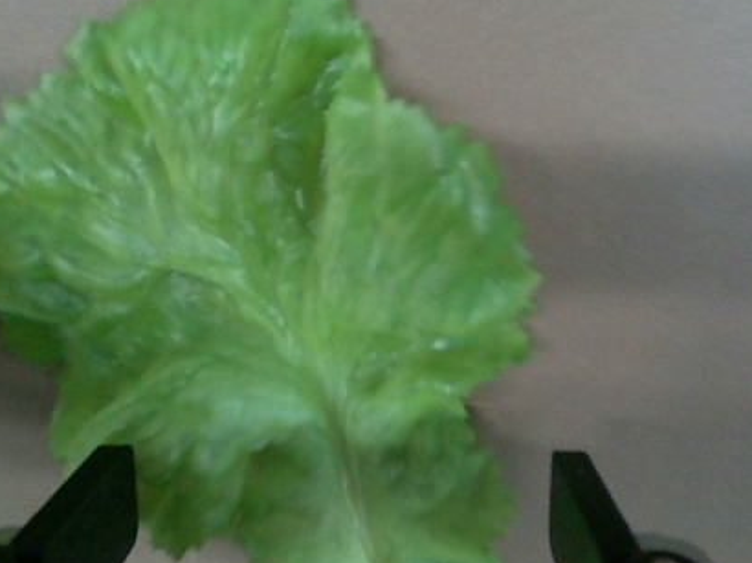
1. you're the gripper. is the lettuce less than 20 millimetres from your fingertips?
A. No B. Yes
A.
